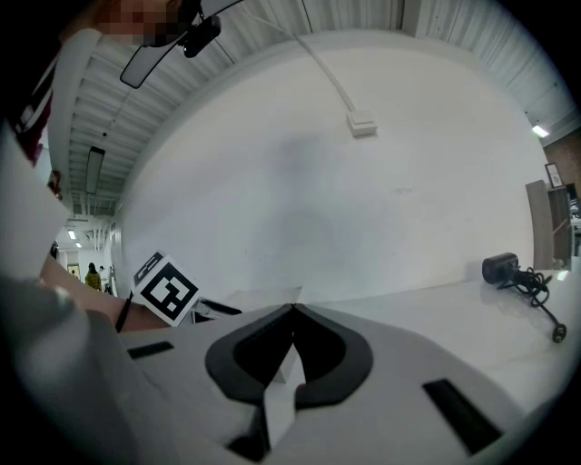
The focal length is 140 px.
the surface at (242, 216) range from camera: 52.7 cm
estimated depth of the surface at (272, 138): 49.6 cm
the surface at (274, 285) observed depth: 47.8 cm
